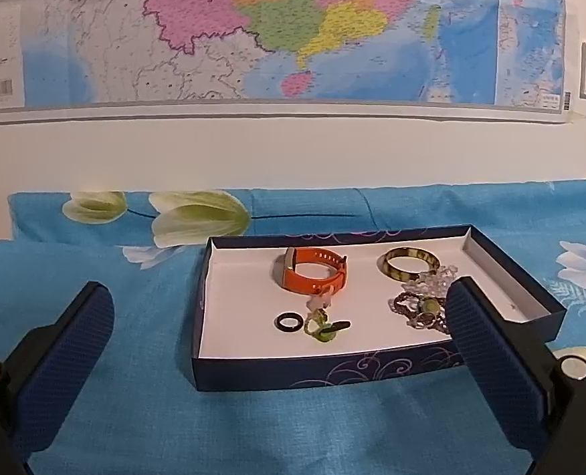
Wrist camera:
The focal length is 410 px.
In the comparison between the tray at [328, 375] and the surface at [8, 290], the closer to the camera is the tray at [328, 375].
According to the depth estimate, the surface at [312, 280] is 36.9 cm from the camera.
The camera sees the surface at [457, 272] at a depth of 41.3 cm.
